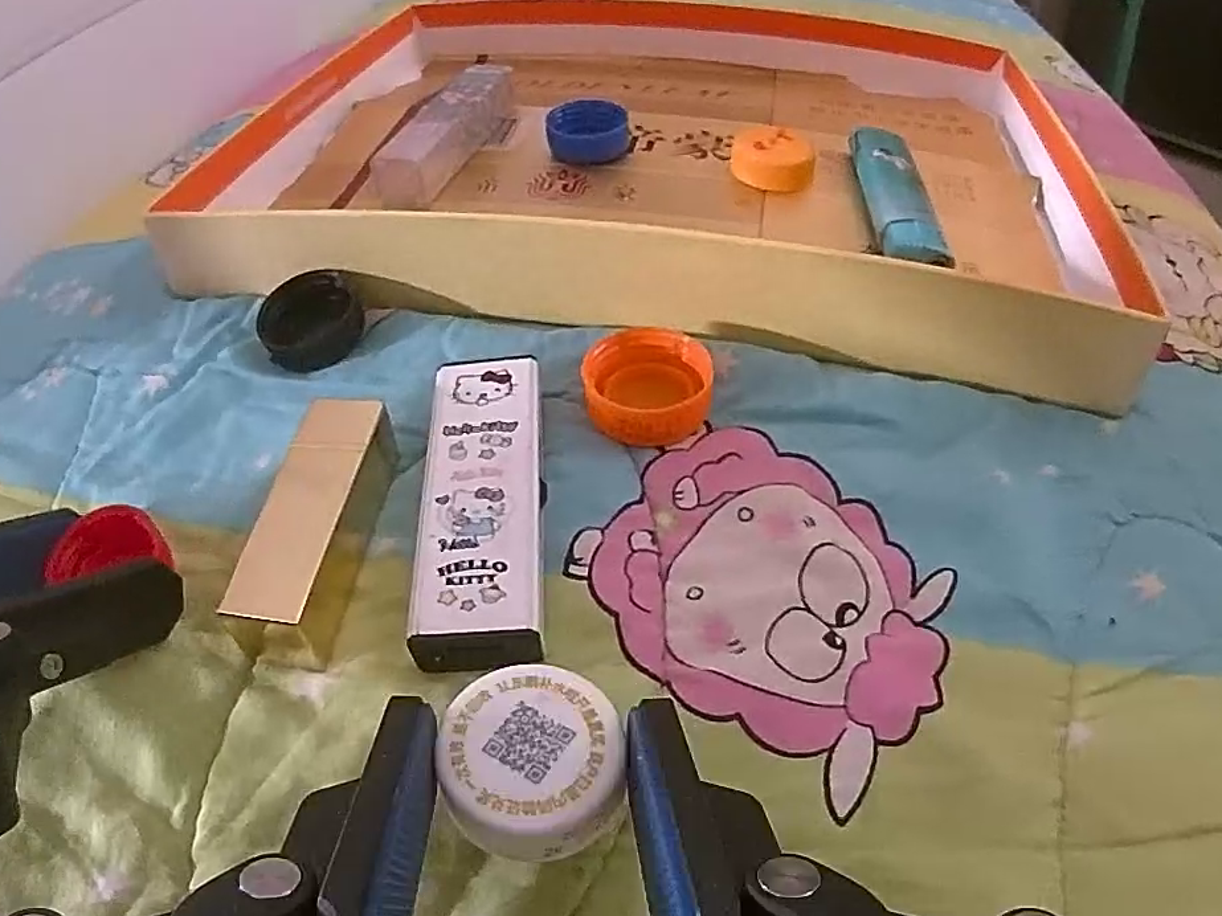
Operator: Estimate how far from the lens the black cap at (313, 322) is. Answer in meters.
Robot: About 0.218 m
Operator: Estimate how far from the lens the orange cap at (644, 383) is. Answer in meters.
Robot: About 0.194 m
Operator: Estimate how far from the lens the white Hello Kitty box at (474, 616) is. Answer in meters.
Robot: About 0.148 m
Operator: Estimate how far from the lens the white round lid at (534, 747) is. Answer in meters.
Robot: About 0.118 m
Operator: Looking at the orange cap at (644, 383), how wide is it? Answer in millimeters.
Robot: About 31 mm
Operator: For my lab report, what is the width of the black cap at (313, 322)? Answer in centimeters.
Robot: About 2.9 cm
